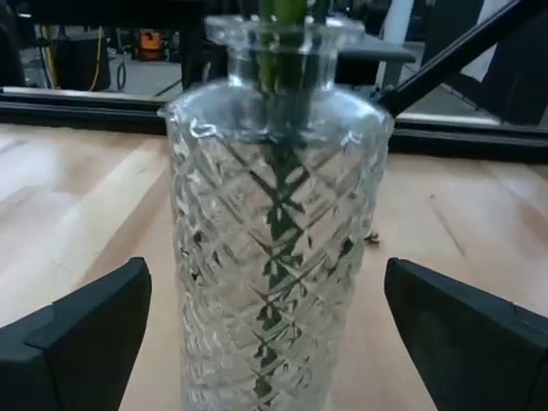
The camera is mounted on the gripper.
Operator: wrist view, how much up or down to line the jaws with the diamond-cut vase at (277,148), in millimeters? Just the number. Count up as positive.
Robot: +41
